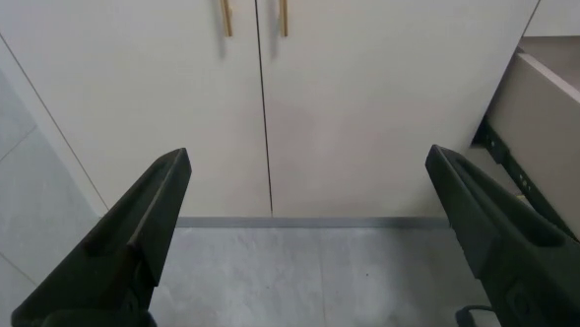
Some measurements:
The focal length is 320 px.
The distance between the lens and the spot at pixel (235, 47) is fifty centimetres.
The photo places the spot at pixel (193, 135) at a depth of sixty-one centimetres.
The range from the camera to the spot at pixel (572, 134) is forty-one centimetres.
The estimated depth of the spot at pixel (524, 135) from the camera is fifty centimetres.
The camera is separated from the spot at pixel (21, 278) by fifty-seven centimetres.
